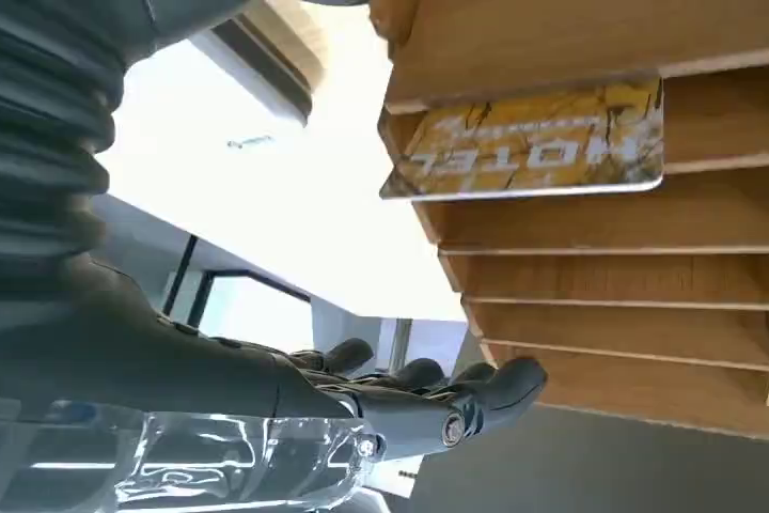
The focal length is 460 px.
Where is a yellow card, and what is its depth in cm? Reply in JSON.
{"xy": [526, 140], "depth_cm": 9.5}
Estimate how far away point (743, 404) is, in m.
0.166
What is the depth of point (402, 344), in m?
2.085
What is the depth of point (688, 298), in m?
0.142
